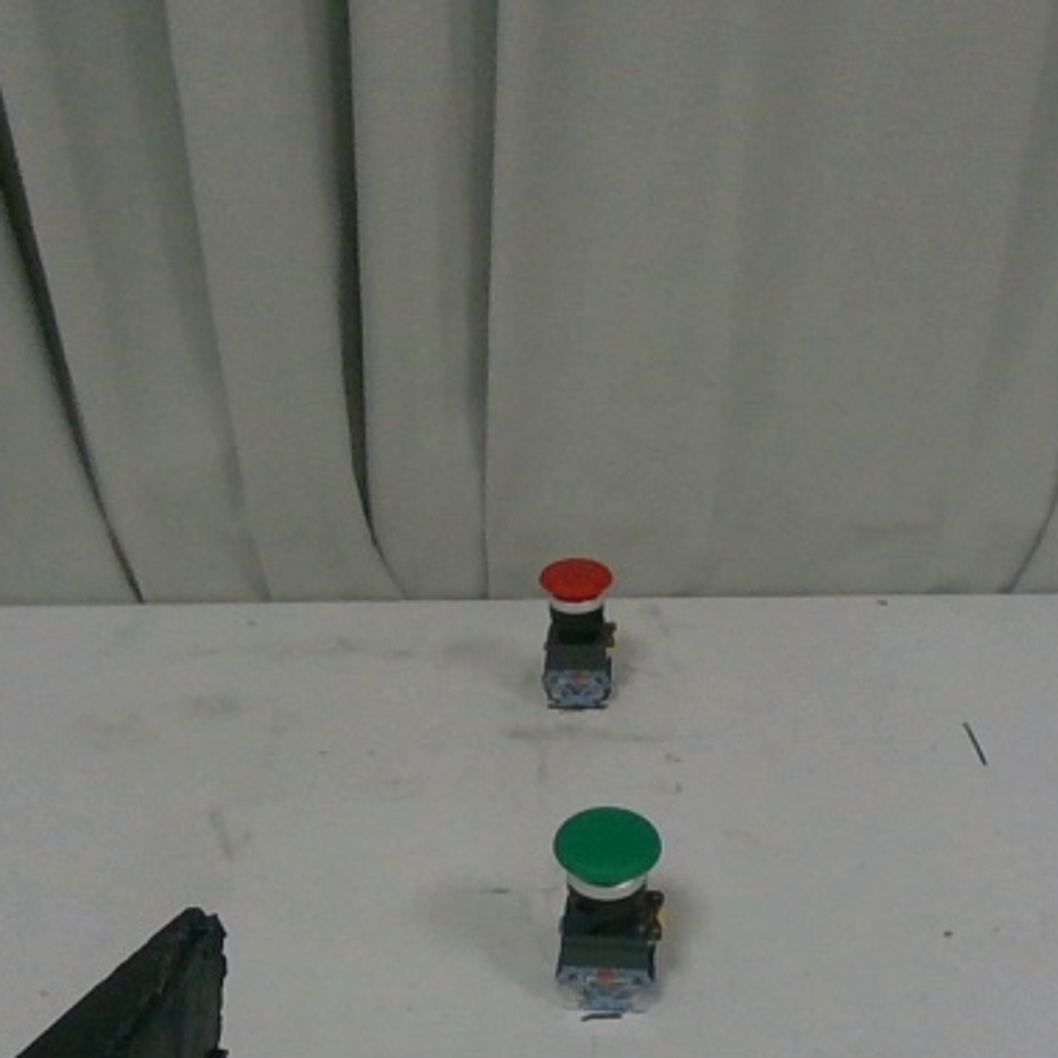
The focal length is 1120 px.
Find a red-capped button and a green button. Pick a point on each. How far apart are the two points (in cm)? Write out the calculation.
Red-capped button: at (576, 579), depth ≈ 58.0 cm
Green button: at (607, 847), depth ≈ 39.2 cm
Gap in the image plane ≈ 10.9 cm
Depth gap = 58.0 - 39.2 = 18.8 cm
Straight-line distance = sqrt(gap in the image plane^2 + depth gap^2) = sqrt(10.9^2 + 18.8^2) = 21.7 cm
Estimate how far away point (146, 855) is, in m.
0.52
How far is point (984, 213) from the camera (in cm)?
57.3
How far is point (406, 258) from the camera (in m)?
0.58
